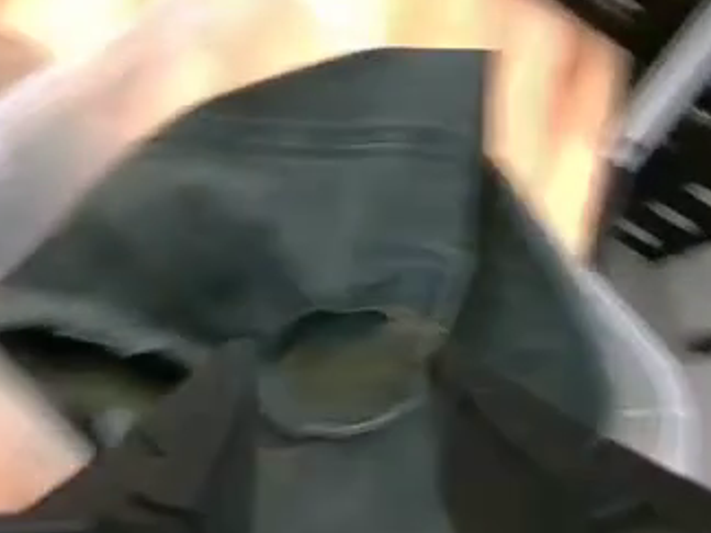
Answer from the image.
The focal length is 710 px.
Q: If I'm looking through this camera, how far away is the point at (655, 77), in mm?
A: 531 mm
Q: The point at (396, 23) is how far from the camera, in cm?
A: 48 cm
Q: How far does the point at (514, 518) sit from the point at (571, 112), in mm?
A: 489 mm
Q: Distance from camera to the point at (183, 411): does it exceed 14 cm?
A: No
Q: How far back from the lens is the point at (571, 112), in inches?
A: 21 in
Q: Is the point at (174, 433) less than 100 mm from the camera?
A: Yes
